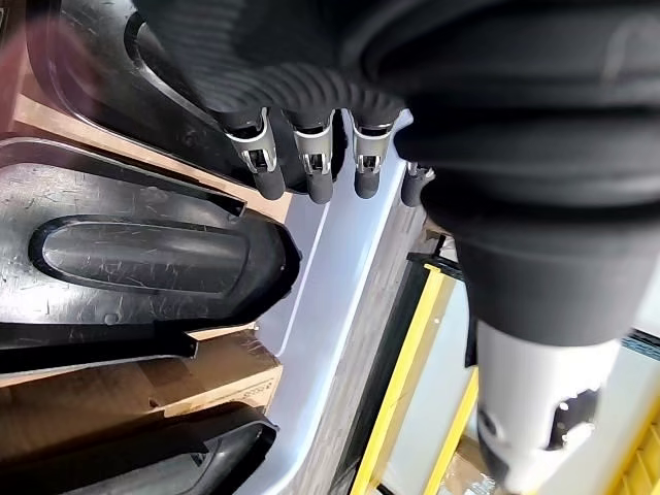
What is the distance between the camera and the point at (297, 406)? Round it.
16 inches
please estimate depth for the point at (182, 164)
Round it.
11 inches
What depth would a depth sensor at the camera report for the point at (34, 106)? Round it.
8 inches
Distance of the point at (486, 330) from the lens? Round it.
3 inches
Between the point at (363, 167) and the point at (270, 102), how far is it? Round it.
3 inches
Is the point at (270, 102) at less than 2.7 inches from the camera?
No
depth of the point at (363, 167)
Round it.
6 inches
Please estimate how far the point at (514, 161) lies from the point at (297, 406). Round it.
17 inches
